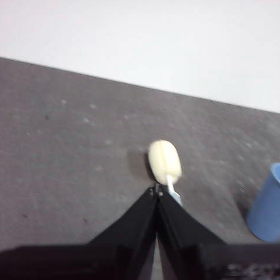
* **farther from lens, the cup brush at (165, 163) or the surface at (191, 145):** the surface at (191, 145)
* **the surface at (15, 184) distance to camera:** 374mm
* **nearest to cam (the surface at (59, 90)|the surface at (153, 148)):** the surface at (153, 148)
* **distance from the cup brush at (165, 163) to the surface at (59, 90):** 352mm
